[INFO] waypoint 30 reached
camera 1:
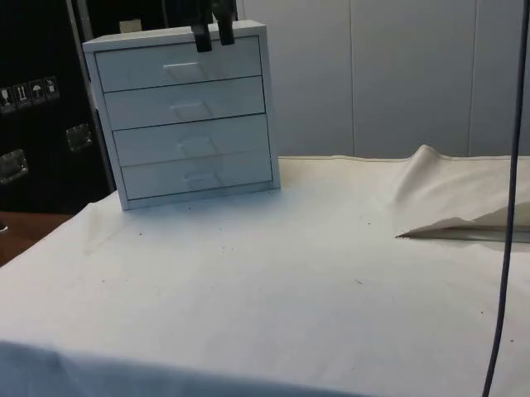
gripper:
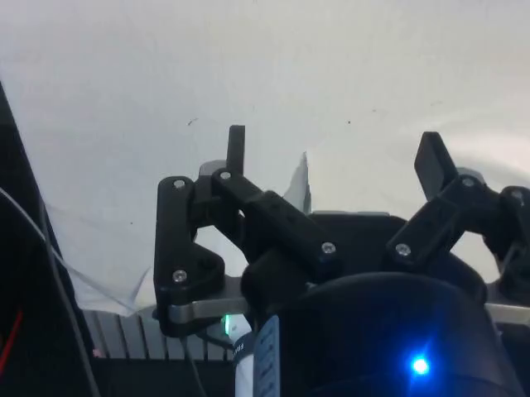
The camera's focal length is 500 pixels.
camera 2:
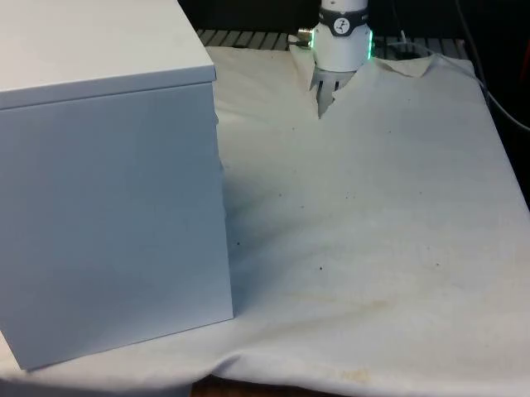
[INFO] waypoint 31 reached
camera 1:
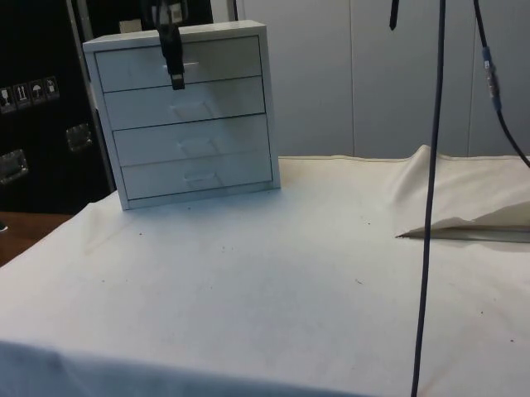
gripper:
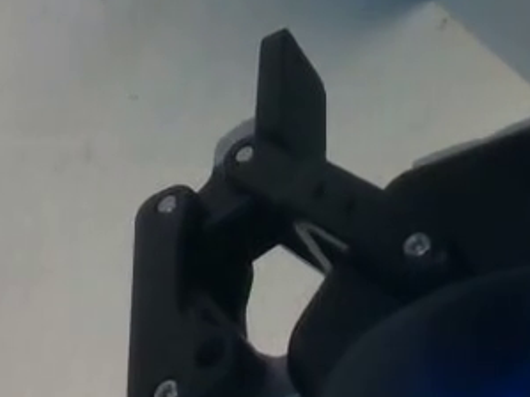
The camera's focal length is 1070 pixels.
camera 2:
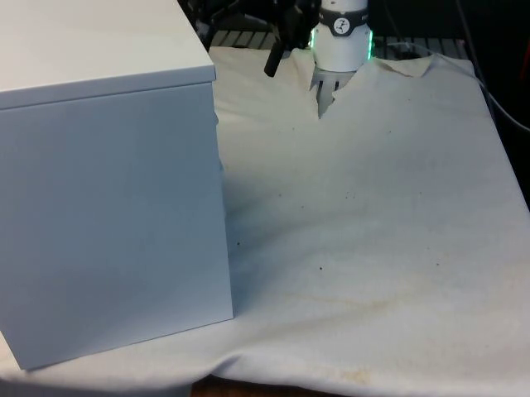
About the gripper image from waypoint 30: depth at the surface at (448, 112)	62.6cm
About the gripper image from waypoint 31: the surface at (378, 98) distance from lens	59.7cm
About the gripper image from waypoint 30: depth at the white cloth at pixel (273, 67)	58.3cm
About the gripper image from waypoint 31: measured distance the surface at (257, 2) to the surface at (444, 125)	14.7cm
